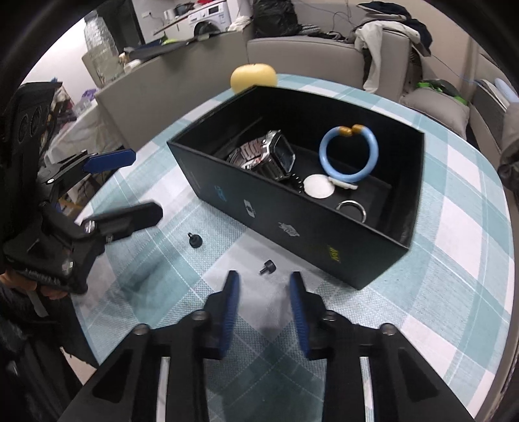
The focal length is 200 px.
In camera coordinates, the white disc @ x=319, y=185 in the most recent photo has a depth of 7.0 inches.
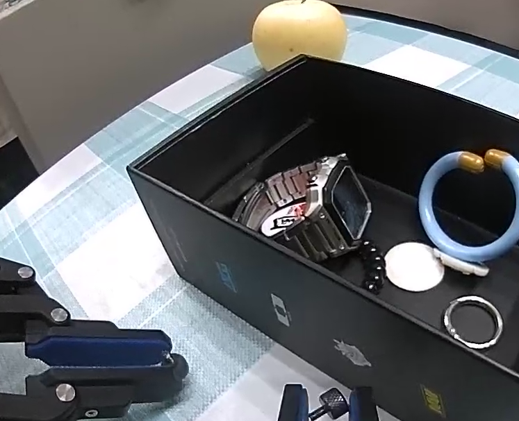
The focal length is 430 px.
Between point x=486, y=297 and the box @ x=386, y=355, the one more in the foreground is the box @ x=386, y=355.
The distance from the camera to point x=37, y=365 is 7.8 inches.
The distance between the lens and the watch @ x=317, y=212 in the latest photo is 7.1 inches.
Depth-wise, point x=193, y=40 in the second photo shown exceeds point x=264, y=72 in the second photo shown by 2.5 inches.
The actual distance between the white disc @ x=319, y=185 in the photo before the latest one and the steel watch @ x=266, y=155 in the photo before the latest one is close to 2.3 inches.
